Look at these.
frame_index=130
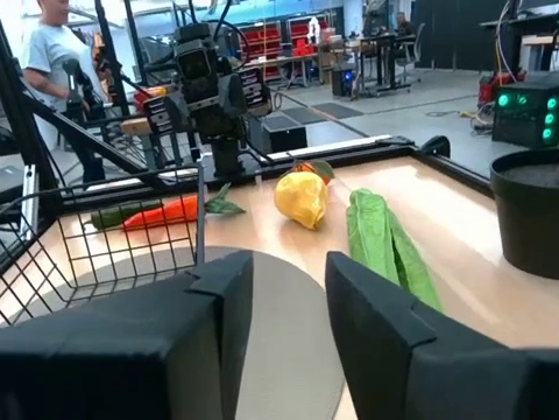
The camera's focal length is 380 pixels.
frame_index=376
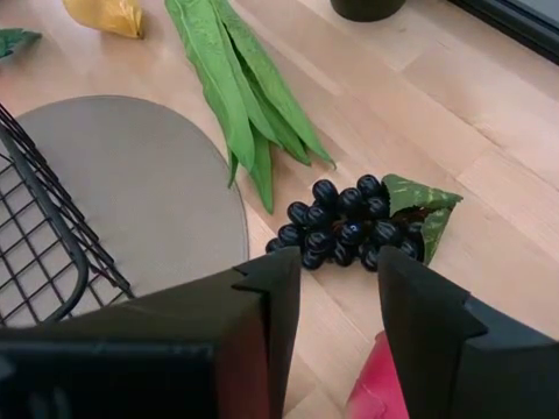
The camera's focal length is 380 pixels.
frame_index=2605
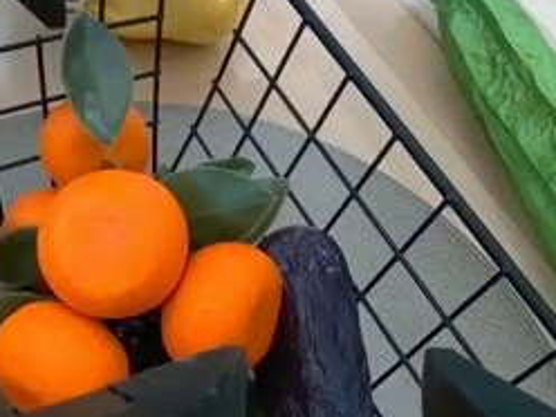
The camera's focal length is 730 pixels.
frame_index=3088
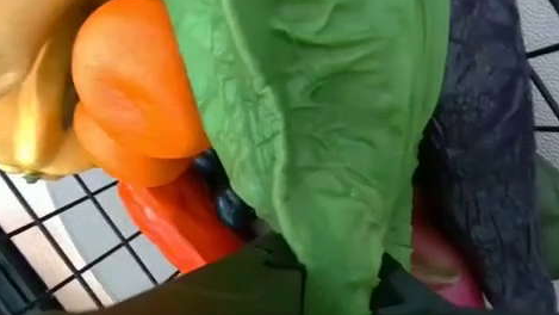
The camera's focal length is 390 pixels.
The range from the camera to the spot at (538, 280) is 0.1 metres.
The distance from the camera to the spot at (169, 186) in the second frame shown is 0.4 metres.
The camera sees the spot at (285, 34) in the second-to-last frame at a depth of 0.5 metres.
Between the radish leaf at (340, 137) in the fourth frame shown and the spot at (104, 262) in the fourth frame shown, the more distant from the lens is the spot at (104, 262) in the fourth frame shown.
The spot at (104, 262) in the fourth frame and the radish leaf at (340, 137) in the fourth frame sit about 0.2 metres from each other.
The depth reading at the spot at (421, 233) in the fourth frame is 0.1 metres.
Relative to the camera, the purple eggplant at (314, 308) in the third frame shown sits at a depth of 0.2 metres.
